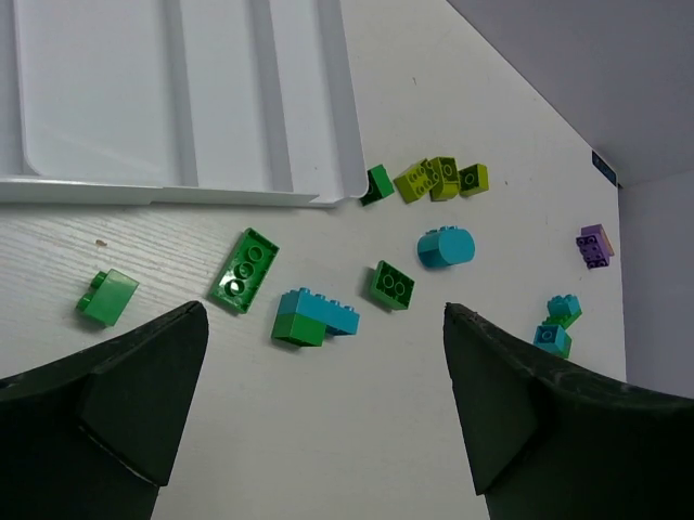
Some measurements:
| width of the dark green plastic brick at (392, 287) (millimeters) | 36 |
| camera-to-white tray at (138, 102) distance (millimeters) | 319 |
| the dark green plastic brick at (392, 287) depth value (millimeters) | 423 |
